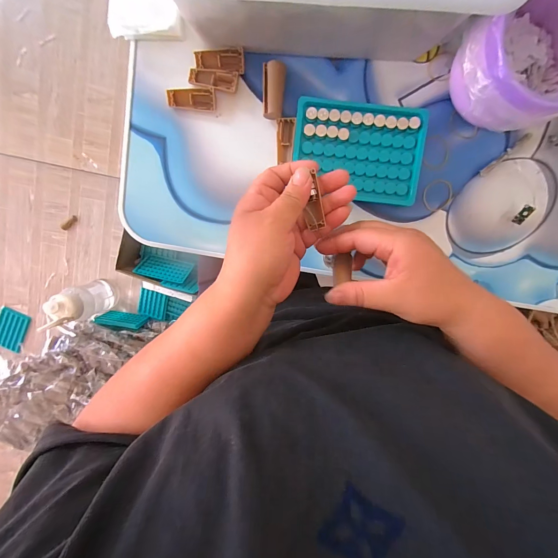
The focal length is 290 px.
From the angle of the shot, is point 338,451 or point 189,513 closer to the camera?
point 189,513

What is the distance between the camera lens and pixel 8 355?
63.2 cm

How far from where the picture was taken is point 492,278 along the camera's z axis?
0.336 meters

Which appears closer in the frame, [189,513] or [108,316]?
[189,513]

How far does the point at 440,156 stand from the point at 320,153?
0.132m

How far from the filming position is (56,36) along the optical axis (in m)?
0.747

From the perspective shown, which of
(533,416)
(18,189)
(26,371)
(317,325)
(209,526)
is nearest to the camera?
(209,526)

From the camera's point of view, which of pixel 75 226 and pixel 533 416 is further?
pixel 75 226

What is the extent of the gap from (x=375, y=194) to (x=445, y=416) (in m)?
0.214

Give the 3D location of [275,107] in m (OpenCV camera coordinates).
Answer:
(-0.004, -0.175, 0.293)

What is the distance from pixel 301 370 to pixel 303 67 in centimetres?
29.7

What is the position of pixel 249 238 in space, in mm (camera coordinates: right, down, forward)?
(-22, -29, 210)

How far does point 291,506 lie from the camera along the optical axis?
5.97 inches

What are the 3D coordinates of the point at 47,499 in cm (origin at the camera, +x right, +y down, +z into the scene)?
(-14.5, 13.8, 17.9)

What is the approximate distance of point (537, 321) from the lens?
0.591 m

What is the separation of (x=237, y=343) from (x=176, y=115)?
0.809 feet

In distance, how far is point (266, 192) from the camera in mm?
239

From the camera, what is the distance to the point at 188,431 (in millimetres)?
189

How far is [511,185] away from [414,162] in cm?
11.5

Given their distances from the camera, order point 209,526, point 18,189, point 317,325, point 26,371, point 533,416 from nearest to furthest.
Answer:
point 209,526 < point 533,416 < point 317,325 < point 26,371 < point 18,189

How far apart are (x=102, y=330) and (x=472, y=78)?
0.900m

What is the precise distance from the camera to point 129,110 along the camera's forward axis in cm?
30.4

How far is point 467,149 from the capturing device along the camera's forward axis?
1.018 feet
